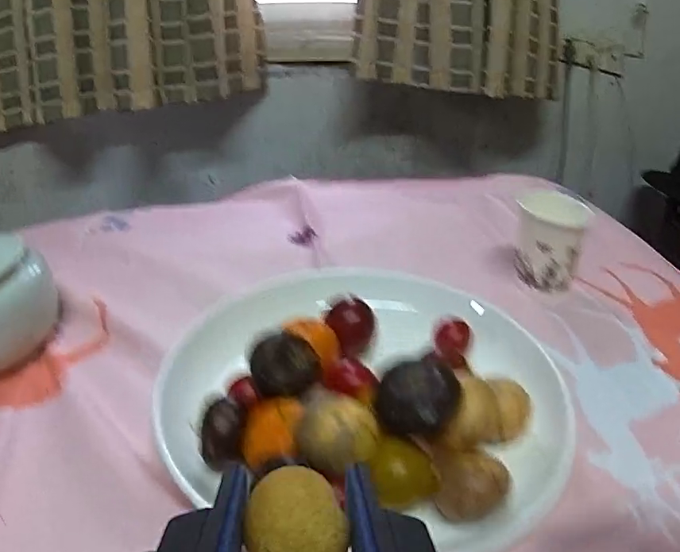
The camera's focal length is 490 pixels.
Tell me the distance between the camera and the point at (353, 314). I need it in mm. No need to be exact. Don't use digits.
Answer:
three hundred thirty-two millimetres
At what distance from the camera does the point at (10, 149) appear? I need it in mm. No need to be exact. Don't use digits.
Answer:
eight hundred thirty-three millimetres
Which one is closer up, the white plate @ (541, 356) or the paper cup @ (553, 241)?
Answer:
the white plate
